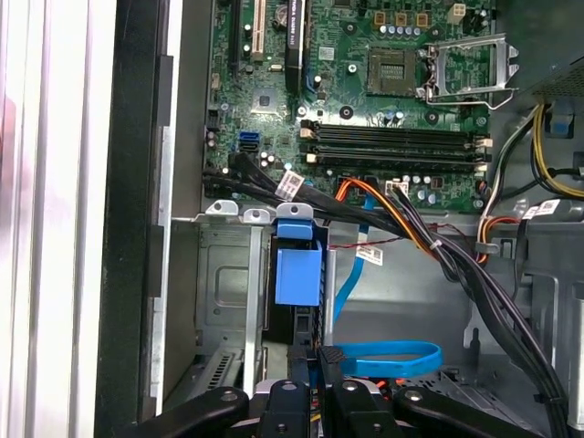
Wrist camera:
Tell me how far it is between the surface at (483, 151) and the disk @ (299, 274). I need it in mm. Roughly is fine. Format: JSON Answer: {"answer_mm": 221}
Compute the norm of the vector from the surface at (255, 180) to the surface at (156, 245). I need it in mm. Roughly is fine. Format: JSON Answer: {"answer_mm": 114}
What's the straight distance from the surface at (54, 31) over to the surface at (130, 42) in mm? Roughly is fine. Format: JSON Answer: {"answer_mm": 257}
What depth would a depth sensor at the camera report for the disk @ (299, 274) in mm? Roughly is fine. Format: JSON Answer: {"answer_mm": 172}
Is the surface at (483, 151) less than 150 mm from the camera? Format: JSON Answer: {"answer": false}
